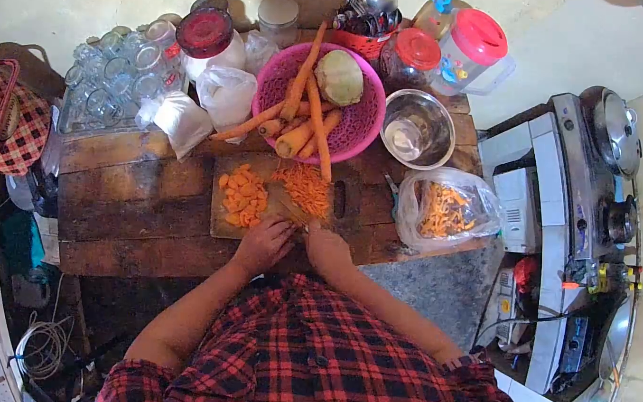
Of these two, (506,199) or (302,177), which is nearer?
(302,177)

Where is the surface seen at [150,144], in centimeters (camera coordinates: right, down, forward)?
(-38.7, -13.1, 57.7)

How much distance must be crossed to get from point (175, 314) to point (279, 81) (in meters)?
0.510

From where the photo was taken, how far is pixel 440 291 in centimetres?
148.6

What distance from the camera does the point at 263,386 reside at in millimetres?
195

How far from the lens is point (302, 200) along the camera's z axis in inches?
22.71

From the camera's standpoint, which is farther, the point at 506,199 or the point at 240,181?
the point at 506,199

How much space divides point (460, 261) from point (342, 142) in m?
1.261

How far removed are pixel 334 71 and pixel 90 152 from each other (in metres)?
0.619

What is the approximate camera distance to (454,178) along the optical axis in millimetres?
595

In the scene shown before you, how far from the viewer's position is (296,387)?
19.4 centimetres

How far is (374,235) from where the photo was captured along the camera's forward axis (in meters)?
0.620

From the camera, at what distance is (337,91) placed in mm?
543

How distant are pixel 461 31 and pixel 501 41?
0.101m

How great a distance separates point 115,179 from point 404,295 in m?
1.380

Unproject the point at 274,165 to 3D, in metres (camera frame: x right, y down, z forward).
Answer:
(-0.096, -0.072, 0.589)

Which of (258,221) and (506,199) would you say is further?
(506,199)

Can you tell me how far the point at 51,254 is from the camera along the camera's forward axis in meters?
0.984

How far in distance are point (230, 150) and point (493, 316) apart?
181.1cm

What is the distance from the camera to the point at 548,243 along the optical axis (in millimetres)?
1046

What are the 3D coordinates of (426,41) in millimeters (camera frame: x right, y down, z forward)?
(231, -339, 532)
